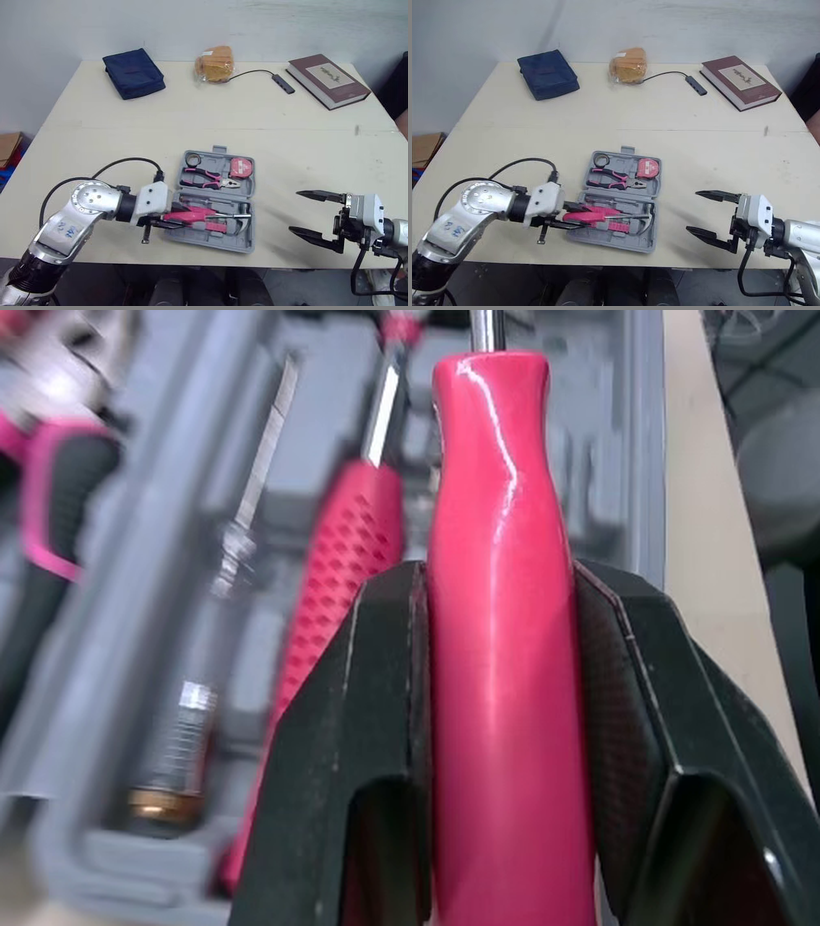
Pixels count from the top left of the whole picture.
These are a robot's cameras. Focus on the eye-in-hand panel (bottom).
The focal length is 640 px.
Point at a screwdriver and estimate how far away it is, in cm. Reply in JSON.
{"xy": [496, 653], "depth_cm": 7.8}
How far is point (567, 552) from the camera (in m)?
0.089
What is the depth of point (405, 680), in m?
0.065
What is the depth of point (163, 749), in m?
0.134
